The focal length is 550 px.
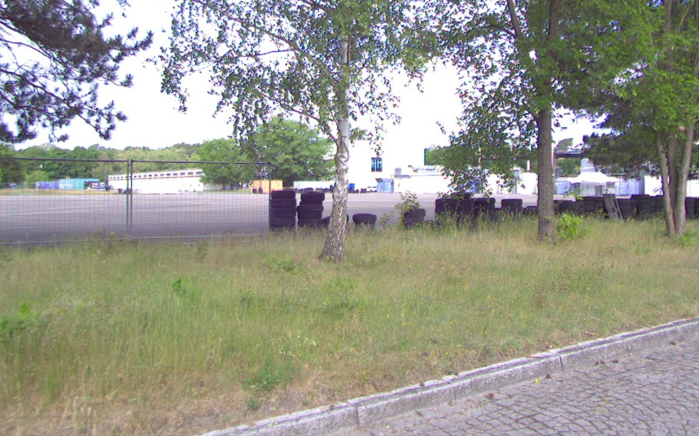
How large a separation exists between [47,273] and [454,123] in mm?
11058

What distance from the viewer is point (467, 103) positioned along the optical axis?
521 inches

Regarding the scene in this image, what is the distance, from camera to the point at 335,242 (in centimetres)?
920

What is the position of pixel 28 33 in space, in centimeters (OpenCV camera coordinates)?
(-507, -279, 817)

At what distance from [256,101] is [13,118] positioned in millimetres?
4867

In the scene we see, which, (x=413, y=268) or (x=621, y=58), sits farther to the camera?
(x=621, y=58)

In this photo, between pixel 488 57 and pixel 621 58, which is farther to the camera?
pixel 488 57

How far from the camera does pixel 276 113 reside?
9027 mm

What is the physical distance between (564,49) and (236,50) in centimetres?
608

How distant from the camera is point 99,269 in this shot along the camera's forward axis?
7025 millimetres

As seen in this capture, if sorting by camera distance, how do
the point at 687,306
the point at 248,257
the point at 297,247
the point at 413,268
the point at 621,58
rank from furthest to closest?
1. the point at 621,58
2. the point at 297,247
3. the point at 248,257
4. the point at 413,268
5. the point at 687,306

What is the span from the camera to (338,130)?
30.3 ft

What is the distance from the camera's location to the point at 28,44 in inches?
373

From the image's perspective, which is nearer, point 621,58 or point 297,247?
point 297,247

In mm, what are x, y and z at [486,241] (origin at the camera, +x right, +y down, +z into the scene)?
(2585, 405, 10893)

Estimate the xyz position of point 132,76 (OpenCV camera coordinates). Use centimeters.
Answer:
(-379, -238, 927)

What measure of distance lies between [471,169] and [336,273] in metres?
8.97

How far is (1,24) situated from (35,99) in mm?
1473

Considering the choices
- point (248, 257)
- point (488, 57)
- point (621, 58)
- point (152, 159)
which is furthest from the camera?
point (152, 159)

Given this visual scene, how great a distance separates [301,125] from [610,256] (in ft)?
19.4

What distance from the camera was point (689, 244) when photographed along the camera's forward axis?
10063 millimetres

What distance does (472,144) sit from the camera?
13280 millimetres

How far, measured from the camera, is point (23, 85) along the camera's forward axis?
8.75 metres
